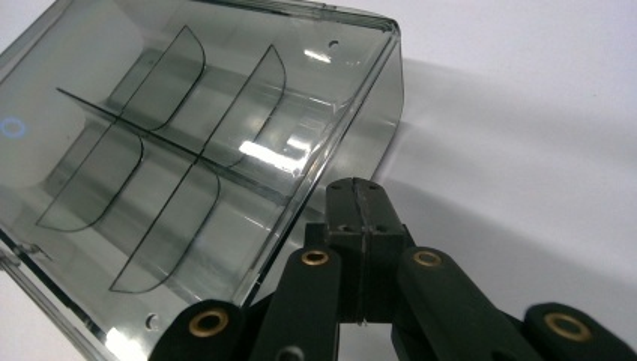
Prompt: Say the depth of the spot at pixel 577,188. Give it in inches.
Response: approx. 5.6 in

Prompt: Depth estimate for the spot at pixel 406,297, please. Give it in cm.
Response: approx. 6.5 cm

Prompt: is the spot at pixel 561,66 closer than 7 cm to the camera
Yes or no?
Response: no

